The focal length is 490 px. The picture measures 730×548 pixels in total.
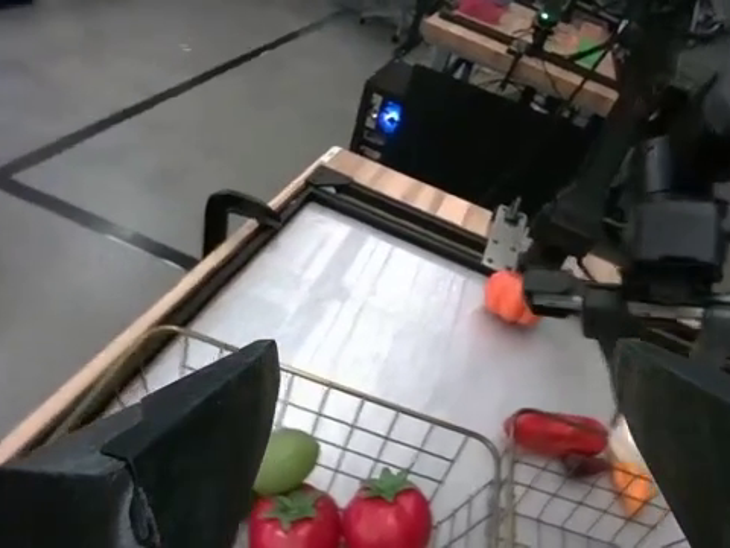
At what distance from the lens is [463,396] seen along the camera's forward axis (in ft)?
1.822

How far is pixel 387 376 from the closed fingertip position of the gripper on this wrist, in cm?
45.3

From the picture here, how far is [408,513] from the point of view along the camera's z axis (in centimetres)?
35.5

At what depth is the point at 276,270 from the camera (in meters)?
0.634

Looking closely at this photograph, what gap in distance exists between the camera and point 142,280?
1683mm

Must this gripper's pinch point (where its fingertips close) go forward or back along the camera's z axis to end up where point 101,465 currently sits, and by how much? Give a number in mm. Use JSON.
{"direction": "back", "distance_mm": 49}

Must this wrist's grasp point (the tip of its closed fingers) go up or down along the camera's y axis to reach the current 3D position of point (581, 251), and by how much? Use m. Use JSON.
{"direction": "up", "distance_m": 0.050}

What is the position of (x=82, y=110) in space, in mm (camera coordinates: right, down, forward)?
(-1288, -750, 2354)

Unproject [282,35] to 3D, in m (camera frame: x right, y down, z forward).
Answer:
(-0.611, -1.781, 3.744)

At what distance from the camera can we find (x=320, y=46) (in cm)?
378.8

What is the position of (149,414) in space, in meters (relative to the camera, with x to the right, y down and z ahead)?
(-0.031, 0.020, 0.073)

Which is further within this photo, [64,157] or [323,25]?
[323,25]

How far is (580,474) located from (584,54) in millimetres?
1944

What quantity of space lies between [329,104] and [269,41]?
909 millimetres

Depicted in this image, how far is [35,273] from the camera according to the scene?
5.269 feet

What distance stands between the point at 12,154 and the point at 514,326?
2.127m

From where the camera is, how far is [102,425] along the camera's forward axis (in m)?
0.071

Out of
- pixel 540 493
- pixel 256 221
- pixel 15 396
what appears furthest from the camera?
pixel 15 396

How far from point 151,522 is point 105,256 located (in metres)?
1.865

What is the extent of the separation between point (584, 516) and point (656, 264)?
0.320m

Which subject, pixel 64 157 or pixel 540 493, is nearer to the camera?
pixel 540 493

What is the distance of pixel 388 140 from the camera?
212.0 centimetres

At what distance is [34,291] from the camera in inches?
61.06

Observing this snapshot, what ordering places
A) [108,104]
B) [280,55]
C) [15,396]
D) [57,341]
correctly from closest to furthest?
[15,396], [57,341], [108,104], [280,55]

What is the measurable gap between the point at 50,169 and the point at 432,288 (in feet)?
6.219

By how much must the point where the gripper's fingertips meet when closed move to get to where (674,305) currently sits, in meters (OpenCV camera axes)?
(0.178, 0.000, 0.189)

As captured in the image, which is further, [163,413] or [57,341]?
[57,341]
